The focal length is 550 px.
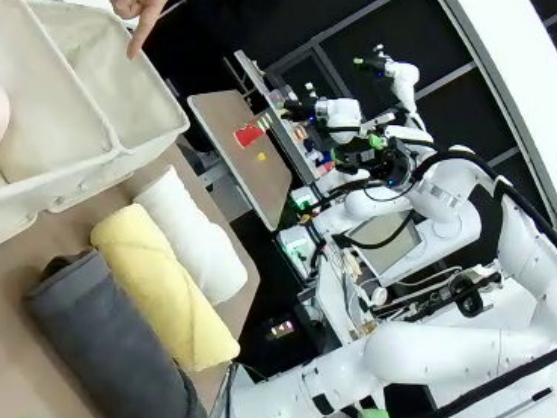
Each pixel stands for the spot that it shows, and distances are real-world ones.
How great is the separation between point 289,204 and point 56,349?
2201 millimetres

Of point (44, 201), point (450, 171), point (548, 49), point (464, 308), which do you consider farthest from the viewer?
point (548, 49)

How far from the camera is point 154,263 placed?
0.607m

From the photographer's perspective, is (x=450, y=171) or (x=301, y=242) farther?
(x=301, y=242)

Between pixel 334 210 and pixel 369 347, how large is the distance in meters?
1.191

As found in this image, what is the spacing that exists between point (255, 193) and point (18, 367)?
1.684 meters

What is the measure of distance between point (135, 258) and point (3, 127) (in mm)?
209

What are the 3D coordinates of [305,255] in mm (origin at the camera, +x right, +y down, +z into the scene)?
(109, 182, 2159)

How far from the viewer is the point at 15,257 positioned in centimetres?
48.2

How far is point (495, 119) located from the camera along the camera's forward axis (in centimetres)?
446.2

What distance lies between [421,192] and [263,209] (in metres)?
0.935

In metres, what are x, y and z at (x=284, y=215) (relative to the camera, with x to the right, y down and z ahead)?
(0.028, 0.026, 2.464)

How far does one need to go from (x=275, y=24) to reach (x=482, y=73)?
5.902ft

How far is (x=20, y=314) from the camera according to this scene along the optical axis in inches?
17.49

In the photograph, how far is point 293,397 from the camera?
992mm

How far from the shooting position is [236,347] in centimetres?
65.0

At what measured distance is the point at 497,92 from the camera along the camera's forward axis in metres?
4.387

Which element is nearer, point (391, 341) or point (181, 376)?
point (181, 376)

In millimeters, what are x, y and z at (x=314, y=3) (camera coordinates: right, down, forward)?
(349, -1764, 4507)

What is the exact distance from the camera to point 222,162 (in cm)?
199.5

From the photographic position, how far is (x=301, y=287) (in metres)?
2.114

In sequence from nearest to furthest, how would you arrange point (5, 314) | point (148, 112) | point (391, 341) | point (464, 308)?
point (5, 314) < point (148, 112) < point (391, 341) < point (464, 308)

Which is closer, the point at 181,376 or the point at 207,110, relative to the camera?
the point at 181,376
